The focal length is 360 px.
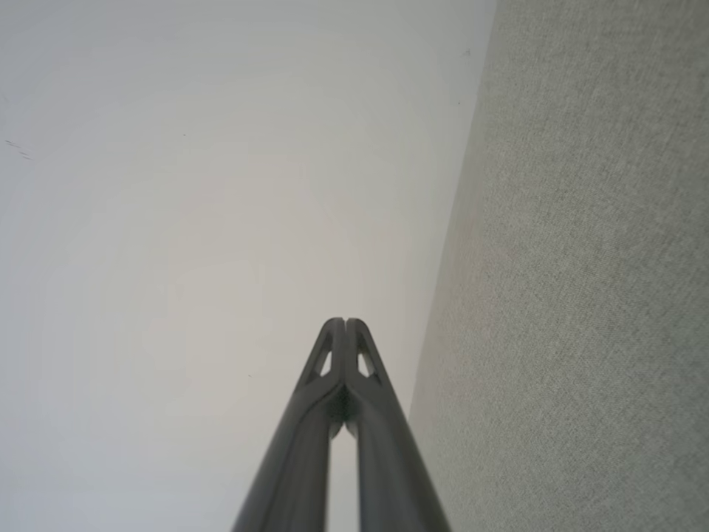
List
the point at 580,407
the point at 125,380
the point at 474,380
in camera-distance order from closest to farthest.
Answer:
the point at 580,407
the point at 474,380
the point at 125,380

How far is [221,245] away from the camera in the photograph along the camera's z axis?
22.12 inches

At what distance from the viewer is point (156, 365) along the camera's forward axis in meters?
0.652

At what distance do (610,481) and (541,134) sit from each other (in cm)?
18.9

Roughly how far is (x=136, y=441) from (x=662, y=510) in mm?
852

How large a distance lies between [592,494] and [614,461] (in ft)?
0.087

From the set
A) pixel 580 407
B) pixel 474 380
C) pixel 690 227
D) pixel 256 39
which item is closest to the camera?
pixel 690 227

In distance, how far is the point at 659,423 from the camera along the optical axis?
0.475ft

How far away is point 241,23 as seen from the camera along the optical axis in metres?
0.455

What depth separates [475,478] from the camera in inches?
12.06

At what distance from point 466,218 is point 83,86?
19.85 inches

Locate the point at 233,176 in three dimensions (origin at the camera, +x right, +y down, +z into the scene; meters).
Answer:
(-0.177, -0.130, 0.523)

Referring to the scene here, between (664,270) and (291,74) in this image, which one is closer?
(664,270)

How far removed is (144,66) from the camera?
1.479 ft

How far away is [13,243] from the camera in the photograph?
0.523m

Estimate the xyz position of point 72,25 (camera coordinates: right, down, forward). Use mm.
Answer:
(-344, -294, 414)

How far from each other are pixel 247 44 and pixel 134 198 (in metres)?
0.274

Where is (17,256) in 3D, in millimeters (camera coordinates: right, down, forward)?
(-524, -15, 532)

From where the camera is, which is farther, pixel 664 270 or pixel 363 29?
pixel 363 29

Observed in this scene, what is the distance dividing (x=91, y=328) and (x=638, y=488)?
0.731 meters

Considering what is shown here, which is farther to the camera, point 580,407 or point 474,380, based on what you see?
point 474,380

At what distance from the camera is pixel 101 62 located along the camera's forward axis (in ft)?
1.439

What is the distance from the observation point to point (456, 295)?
0.358m
